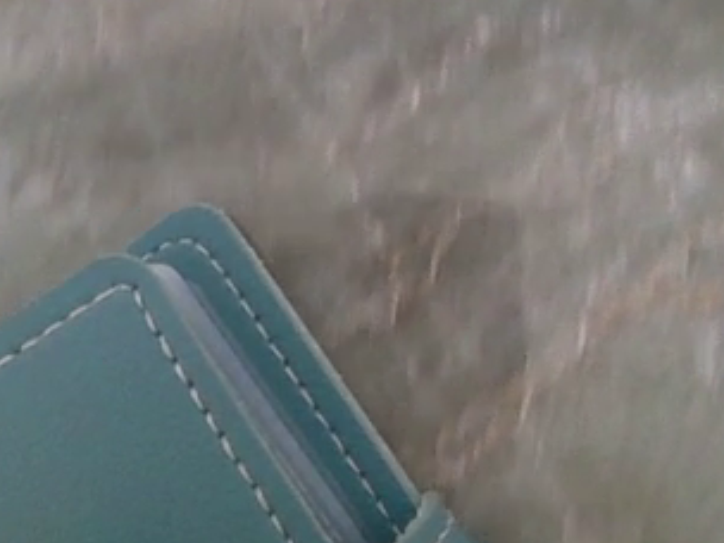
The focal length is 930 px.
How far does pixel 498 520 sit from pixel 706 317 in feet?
0.108

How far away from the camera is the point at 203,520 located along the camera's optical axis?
0.299 feet

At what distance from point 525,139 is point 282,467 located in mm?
47

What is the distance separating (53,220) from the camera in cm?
11.0

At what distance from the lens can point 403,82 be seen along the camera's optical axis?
0.109 meters

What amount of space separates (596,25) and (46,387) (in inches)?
2.85

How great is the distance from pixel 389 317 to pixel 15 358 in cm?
4.2

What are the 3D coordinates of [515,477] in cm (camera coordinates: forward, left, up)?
(10.8, -1.7, -2.4)

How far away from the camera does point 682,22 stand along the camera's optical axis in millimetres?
108

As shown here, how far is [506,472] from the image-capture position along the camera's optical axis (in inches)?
4.24

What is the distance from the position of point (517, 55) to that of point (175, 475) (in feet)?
0.198

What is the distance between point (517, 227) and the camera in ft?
0.355

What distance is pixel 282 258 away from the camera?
109 mm

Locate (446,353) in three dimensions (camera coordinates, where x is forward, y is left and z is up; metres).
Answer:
(0.108, -0.010, -0.009)

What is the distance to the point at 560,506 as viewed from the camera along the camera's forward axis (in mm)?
107

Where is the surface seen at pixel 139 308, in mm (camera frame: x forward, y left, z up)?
(91, 22, -4)

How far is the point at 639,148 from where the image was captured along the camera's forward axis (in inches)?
4.25
